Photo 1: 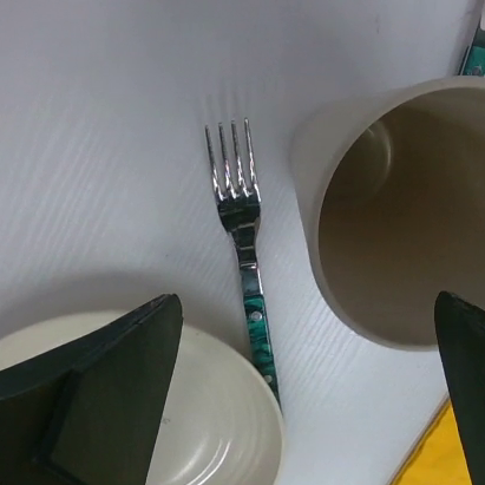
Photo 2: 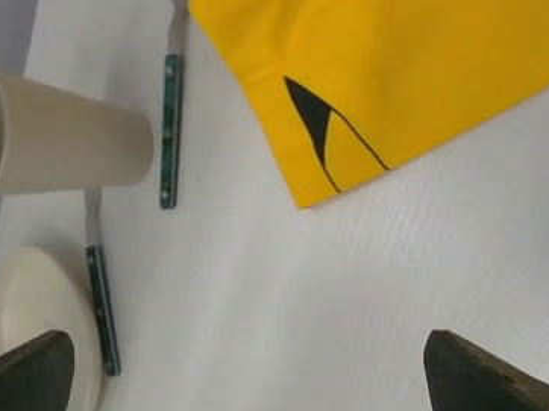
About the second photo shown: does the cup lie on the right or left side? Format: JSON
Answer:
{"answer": "left"}
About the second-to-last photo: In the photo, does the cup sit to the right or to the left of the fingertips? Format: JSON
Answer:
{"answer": "right"}
